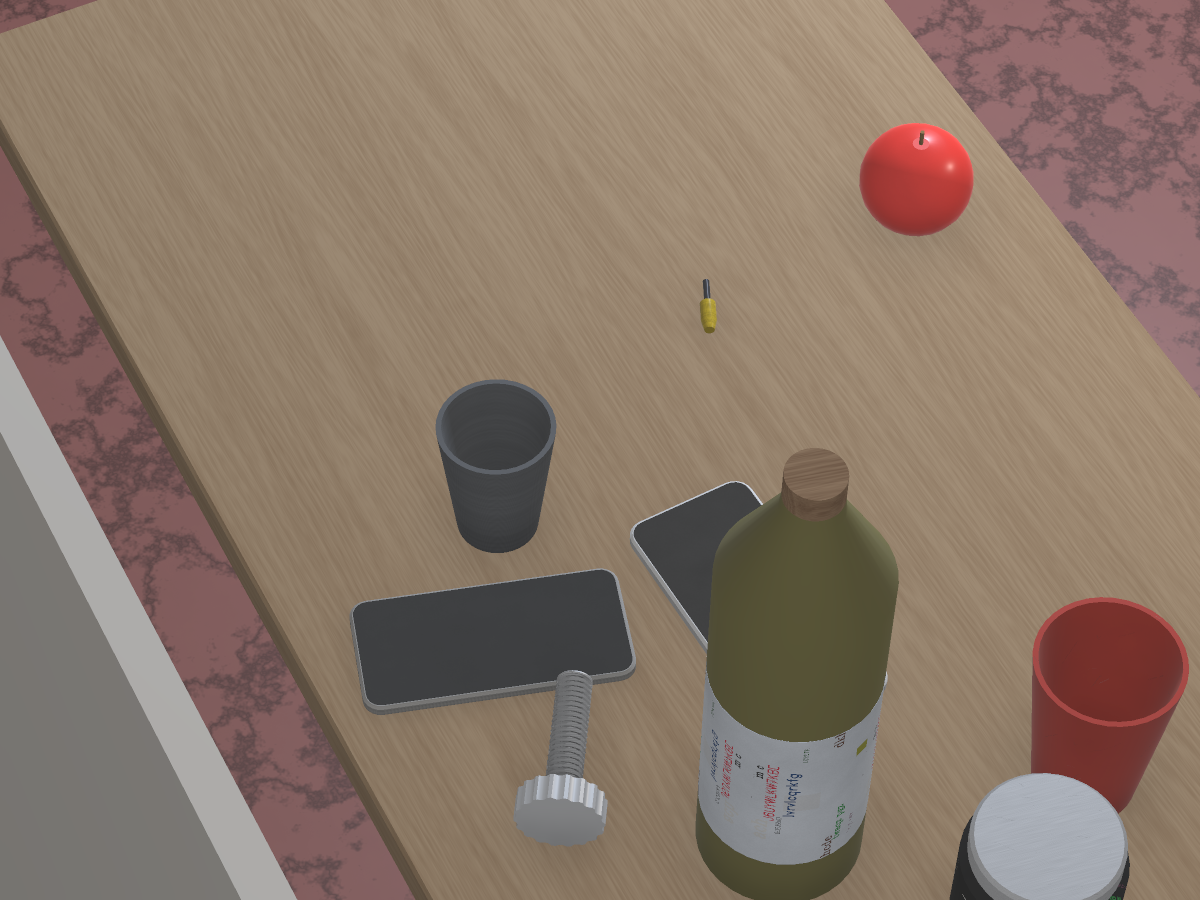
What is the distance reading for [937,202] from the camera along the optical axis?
1982mm

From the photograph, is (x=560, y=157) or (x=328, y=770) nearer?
(x=560, y=157)

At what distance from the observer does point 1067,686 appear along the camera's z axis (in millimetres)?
1770

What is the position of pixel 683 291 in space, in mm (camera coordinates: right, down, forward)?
(50, -94, 1996)

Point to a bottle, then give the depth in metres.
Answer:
(794, 686), 1.581 metres

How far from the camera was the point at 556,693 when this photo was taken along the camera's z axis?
178.8 centimetres

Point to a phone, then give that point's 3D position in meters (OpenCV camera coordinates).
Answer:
(490, 640), at (-0.060, 0.104, 1.831)

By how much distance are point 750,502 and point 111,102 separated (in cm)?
49.8

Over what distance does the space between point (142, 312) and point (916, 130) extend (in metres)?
0.471

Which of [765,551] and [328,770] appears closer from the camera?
[765,551]

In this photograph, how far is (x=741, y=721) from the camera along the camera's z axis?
1.623 meters

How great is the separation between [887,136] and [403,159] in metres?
0.298

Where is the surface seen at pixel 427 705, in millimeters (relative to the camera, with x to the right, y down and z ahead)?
(-93, 138, 1809)

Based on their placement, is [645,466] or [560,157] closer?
[645,466]

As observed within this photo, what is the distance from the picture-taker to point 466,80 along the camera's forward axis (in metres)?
2.099

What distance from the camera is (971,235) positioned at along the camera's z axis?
2026 mm

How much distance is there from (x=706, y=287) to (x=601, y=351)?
0.251 feet

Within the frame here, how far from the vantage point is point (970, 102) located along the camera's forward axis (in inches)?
123.72

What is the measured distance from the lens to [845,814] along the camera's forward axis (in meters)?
1.692
